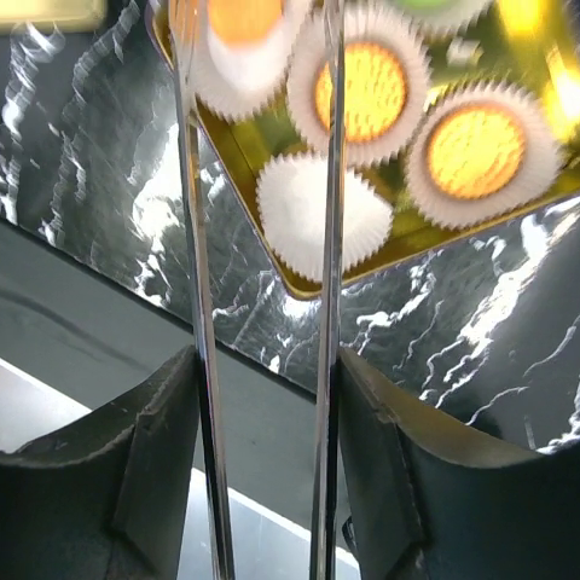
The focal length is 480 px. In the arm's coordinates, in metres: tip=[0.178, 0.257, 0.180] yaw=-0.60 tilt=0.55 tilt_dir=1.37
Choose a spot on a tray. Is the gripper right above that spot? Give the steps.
Tray: at (523, 42)
Going straight down, the gripper lands at: (323, 243)
Gap right in the picture ≈ 0.095 m
Gap up in the picture ≈ 0.105 m
Picture right, in the arm's axes = (cos(yaw), sin(yaw)) = (cos(-0.60), sin(-0.60)) = (0.825, -0.565)
Picture up, in the arm's axes = (-sin(yaw), cos(yaw)) = (0.565, 0.825)
Move = gap right * picture right + gap up * picture up = 0.095 * (0.825, -0.565) + 0.105 * (0.565, 0.825) = (0.138, 0.033) m
Goal = tip + move = (0.178, 0.257) + (0.138, 0.033) = (0.316, 0.290) m
Length of the move = sqrt(0.138^2 + 0.033^2) = 0.142 m
Lined up (within 0.02 m)? 0.142 >= 0.02, so no
